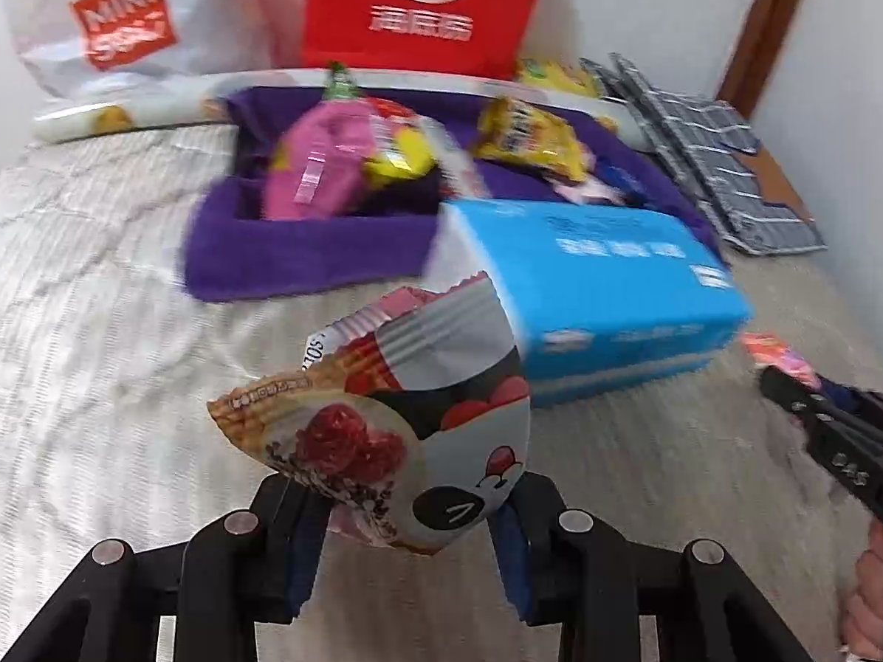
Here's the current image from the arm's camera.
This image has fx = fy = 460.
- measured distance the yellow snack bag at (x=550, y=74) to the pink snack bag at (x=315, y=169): 0.385 m
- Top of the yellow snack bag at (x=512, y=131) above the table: 0.063 m
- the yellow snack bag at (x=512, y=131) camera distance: 0.308 m
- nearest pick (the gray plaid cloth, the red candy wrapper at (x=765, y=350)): The red candy wrapper
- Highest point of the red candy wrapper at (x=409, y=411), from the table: 0.107 m
